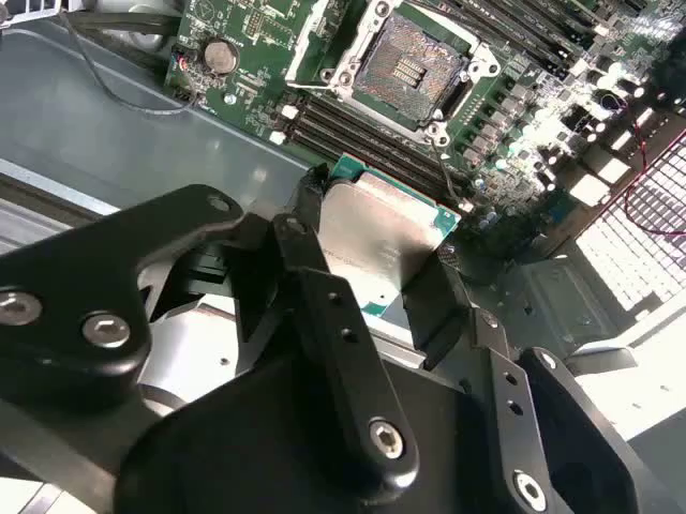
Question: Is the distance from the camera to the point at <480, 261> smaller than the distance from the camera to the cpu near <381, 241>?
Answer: No.

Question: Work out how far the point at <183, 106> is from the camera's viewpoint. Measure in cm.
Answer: 28.7 cm.

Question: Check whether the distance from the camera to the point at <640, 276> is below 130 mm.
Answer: No.

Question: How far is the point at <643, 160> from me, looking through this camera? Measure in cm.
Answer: 27.7 cm.

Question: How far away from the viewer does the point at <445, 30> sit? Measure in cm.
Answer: 26.3 cm.

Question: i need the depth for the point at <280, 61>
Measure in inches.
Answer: 11.0 in.

